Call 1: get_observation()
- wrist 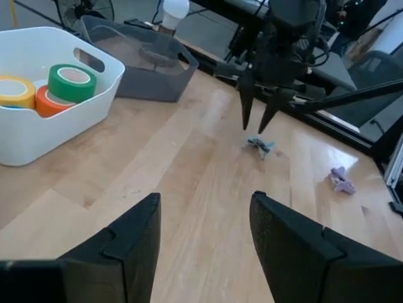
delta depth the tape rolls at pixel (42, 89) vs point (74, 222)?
About 7.9 cm
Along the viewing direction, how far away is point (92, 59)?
About 37.4 cm
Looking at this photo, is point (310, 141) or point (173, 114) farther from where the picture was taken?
Point (310, 141)
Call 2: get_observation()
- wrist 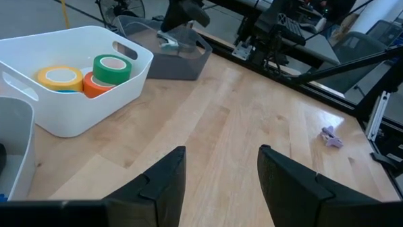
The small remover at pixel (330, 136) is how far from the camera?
About 50.1 cm
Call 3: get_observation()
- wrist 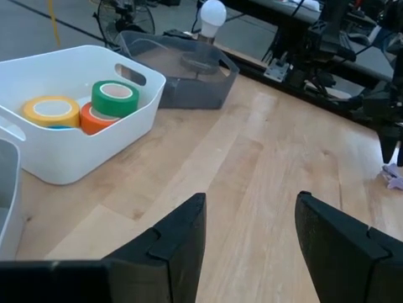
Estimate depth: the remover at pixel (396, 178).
About 46.0 cm
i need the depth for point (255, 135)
About 48.4 cm
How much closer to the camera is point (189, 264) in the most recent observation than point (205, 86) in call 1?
55.5 cm
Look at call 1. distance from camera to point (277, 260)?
About 8.4 cm
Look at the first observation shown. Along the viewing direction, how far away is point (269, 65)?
About 41.5 cm
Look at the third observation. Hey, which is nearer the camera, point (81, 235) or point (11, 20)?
Point (81, 235)
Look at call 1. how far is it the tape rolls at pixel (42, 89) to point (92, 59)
About 8.2 cm
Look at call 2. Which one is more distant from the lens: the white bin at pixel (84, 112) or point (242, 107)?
Point (242, 107)
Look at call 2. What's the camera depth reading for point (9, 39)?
About 28.0 cm
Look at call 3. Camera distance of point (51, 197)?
About 28.9 cm
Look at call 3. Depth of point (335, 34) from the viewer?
About 60.3 cm
